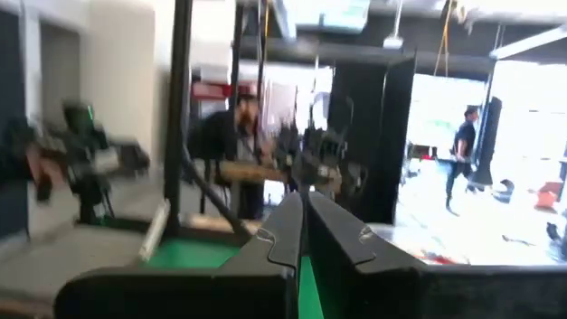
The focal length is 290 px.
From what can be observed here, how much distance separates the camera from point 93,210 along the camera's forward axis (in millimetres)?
752

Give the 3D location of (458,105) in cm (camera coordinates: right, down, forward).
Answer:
(227.9, -70.5, 380.7)

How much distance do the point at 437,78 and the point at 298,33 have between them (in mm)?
1911

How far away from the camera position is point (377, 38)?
394.3 centimetres

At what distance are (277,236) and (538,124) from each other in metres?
4.820

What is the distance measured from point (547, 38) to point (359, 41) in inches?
87.19

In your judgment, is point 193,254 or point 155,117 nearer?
point 193,254

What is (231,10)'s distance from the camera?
3593mm

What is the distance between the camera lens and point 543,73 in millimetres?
3644

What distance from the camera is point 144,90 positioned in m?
3.284

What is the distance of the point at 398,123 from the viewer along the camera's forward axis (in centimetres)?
221.2

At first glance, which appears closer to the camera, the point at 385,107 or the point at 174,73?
the point at 174,73

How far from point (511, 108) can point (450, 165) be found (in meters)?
1.025

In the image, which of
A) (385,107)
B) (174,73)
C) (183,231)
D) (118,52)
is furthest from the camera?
(118,52)

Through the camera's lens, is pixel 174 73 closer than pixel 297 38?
Yes

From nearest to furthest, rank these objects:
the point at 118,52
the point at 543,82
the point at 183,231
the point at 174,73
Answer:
the point at 174,73 < the point at 183,231 < the point at 118,52 < the point at 543,82

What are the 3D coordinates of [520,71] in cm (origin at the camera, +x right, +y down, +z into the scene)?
(299.4, -110.8, 369.1)

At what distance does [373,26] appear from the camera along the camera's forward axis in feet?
12.909

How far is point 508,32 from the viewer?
3683 millimetres

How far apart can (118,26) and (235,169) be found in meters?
2.619

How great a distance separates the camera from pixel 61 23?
2.933 metres

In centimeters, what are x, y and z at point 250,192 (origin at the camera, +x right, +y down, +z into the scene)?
(-20.4, 19.8, 180.2)

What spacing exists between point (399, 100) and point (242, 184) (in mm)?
1341
